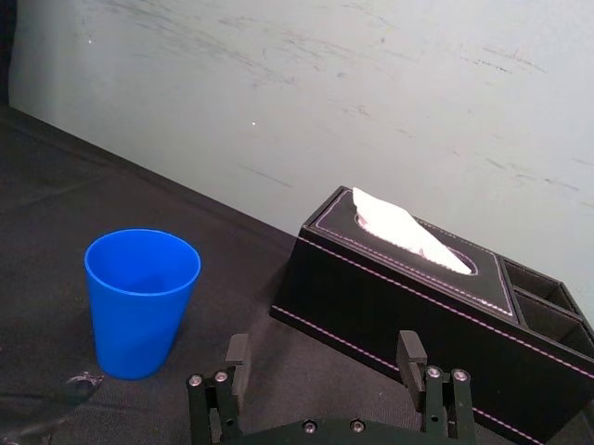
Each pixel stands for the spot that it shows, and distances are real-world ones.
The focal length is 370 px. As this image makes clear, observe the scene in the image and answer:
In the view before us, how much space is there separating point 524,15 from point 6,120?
72.3 centimetres

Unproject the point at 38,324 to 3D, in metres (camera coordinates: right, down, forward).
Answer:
(-0.178, 0.065, 0.246)

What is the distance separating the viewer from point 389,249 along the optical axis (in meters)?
0.293

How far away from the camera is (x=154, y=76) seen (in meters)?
0.729

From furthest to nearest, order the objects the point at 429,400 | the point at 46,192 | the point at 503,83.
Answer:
the point at 503,83
the point at 46,192
the point at 429,400

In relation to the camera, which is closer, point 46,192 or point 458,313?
point 458,313

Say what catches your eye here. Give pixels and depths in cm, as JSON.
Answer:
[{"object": "blue cup", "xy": [141, 301], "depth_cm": 19.0}]

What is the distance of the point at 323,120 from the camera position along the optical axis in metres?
0.649

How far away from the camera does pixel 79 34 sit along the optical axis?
2.473 ft

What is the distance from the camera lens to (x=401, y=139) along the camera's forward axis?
0.616 m

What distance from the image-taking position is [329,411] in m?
0.260

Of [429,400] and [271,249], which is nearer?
[429,400]

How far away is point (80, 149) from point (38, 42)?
523mm

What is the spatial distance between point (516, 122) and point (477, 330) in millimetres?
423

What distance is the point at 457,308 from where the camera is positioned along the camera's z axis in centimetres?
26.2

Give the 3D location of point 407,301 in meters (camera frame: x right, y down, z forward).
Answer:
(0.080, 0.055, 0.273)

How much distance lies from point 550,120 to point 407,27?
0.255 meters

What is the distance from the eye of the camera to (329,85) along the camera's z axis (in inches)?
24.59
